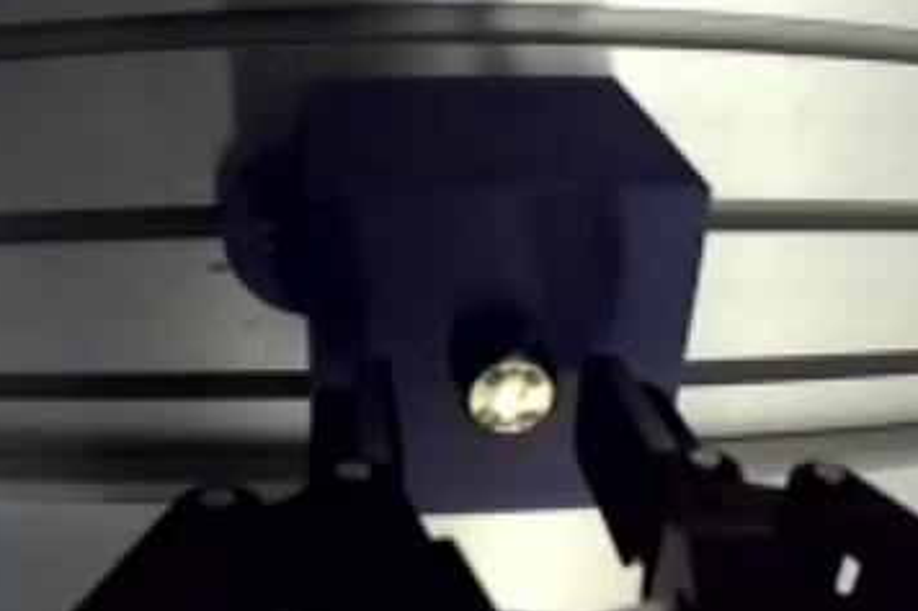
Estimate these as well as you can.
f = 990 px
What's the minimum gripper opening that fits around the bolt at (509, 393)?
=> 0.015 meters.
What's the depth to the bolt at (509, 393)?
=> 0.178 meters.
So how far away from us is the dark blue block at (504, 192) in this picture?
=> 0.169 meters.
